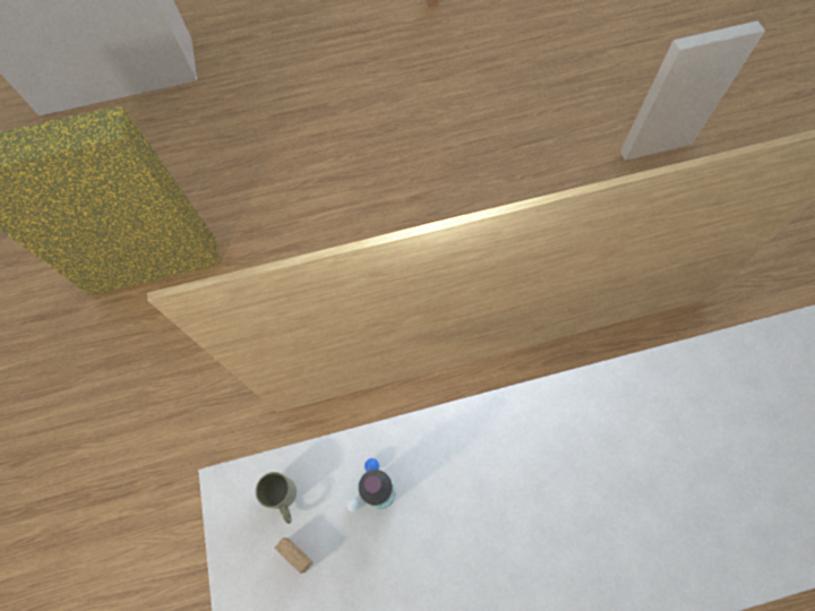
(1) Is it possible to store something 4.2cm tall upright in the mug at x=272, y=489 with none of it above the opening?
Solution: yes
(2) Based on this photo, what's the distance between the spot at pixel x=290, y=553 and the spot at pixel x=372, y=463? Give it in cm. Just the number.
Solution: 24.3
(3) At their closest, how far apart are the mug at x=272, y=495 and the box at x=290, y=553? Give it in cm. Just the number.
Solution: 2.7
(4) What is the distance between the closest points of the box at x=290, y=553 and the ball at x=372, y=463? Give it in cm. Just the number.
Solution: 20.8
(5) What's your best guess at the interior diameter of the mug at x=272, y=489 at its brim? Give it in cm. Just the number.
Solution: 6.6
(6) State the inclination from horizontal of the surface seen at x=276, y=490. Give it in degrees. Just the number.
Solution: 0
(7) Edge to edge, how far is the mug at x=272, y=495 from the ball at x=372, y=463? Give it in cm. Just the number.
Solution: 15.6
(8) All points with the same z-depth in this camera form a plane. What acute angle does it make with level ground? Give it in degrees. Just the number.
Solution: 24
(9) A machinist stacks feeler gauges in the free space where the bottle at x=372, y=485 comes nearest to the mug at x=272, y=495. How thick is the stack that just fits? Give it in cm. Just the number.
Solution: 14.9
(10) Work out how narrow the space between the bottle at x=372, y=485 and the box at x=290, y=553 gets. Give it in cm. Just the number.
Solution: 16.1
